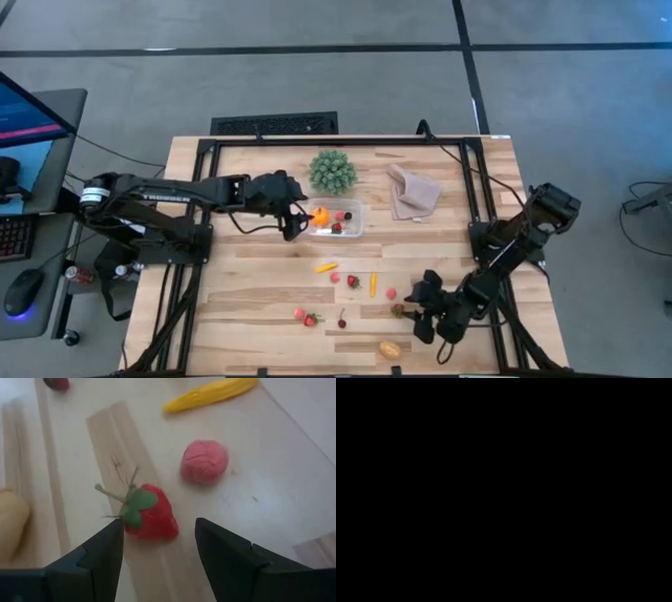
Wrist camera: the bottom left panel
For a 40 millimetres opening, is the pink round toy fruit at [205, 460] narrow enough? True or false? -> True.
